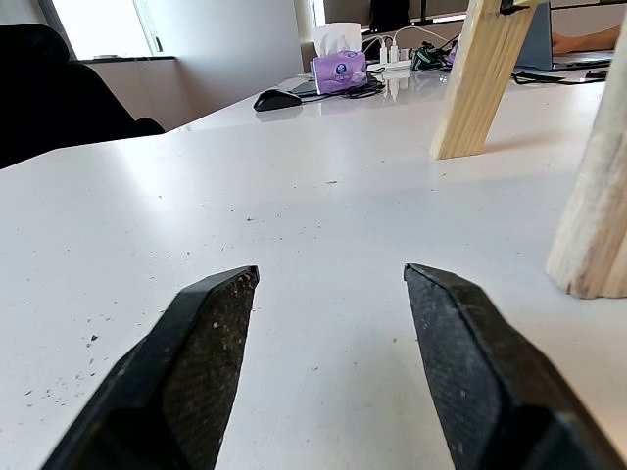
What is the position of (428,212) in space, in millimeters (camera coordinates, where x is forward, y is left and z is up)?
(204, -74, 28)

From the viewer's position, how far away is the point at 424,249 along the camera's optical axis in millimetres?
170

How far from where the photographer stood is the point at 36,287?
0.185 m

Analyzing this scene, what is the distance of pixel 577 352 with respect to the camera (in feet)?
0.342

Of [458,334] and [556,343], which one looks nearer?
[458,334]

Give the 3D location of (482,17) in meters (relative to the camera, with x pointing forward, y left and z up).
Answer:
(0.224, -0.122, 0.181)

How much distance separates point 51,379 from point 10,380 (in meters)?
0.020

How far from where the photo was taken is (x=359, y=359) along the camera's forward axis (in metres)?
0.114

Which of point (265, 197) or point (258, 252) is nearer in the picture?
point (258, 252)

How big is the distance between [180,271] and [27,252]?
0.150 meters

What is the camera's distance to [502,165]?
255mm

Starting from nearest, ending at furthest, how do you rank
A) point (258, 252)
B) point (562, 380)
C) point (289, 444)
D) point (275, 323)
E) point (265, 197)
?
point (562, 380) < point (289, 444) < point (275, 323) < point (258, 252) < point (265, 197)

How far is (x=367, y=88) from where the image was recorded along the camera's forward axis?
721 millimetres

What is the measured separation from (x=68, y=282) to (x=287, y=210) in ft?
0.497

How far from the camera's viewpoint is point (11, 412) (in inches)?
4.43

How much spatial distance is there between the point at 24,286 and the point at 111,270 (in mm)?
54

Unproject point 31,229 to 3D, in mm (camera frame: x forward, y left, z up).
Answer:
(268, 264, 22)

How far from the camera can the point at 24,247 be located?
0.238 metres

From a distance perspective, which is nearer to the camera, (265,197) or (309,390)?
(309,390)

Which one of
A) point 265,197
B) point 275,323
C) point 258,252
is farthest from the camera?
point 265,197

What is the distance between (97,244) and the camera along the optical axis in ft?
0.747

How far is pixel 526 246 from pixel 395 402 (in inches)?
4.66
